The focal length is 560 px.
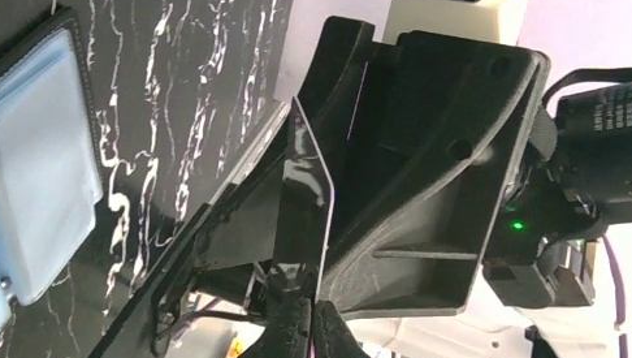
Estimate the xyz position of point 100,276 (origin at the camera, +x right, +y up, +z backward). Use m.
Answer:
(-0.134, -0.061, -0.346)

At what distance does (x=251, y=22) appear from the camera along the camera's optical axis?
1.660 feet

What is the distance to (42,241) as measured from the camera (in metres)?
0.236

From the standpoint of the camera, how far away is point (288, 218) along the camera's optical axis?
0.159 metres

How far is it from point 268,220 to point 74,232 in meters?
0.106

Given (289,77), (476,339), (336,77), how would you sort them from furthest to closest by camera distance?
1. (289,77)
2. (476,339)
3. (336,77)

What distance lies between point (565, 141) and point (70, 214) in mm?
231

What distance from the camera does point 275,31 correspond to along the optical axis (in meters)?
0.605

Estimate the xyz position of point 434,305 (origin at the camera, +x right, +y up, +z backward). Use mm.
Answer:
(46, -48, -212)

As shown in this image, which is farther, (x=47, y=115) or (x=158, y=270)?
(x=158, y=270)

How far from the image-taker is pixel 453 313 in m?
0.215

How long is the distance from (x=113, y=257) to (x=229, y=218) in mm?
182

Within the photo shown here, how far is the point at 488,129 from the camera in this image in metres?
0.196

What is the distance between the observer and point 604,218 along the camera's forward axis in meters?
0.291

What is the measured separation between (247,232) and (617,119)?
17.2 cm

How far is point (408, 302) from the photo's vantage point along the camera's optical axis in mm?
207

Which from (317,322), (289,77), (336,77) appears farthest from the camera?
(289,77)

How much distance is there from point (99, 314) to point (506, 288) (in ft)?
0.848

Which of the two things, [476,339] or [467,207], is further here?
[476,339]

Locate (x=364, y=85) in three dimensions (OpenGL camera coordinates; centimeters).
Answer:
(2.1, 3.9, -24.3)

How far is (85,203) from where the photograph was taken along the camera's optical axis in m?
0.267

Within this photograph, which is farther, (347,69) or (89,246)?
(89,246)
